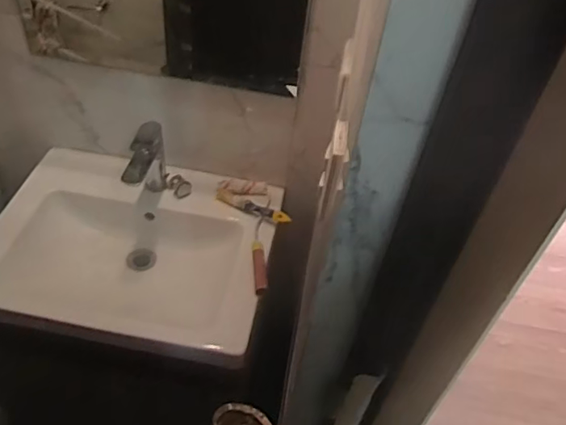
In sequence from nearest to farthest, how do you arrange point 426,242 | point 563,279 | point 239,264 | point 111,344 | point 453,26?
point 453,26
point 426,242
point 239,264
point 111,344
point 563,279

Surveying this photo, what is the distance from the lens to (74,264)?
1134 mm

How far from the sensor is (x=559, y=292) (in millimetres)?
2137

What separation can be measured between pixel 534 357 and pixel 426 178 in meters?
1.790

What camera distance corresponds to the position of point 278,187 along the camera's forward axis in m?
1.239

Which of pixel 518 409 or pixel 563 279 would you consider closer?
pixel 518 409

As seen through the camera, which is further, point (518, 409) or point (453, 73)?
point (518, 409)

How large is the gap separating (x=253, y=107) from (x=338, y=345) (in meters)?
0.615

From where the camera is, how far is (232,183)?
121.1 cm

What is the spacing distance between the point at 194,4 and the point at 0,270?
1501 mm

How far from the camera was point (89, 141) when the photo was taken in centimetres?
123.2

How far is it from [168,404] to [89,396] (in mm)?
183

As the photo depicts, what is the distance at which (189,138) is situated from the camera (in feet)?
3.861

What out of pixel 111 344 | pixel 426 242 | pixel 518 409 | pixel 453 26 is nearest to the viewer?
pixel 453 26

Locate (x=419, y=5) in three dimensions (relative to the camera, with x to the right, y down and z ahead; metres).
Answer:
(0.087, -0.131, 0.340)

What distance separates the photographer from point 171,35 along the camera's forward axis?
2.546 m

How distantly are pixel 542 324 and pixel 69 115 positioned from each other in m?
1.756

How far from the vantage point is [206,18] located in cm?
220.2

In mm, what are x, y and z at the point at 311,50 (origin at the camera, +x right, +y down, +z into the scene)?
(52, -296, 980)

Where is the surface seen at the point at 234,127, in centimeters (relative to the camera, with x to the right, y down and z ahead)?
(-10.2, -18.0, 113.1)

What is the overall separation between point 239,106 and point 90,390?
28.85 inches

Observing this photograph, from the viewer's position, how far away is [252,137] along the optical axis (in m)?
1.149
